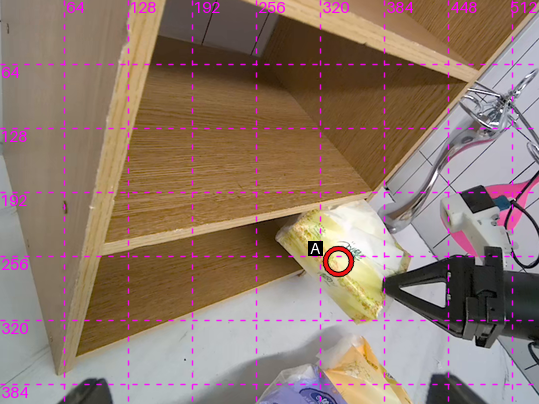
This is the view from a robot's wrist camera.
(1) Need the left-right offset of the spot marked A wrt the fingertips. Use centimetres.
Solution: right 8.0
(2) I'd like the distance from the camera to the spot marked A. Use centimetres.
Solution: 33.8
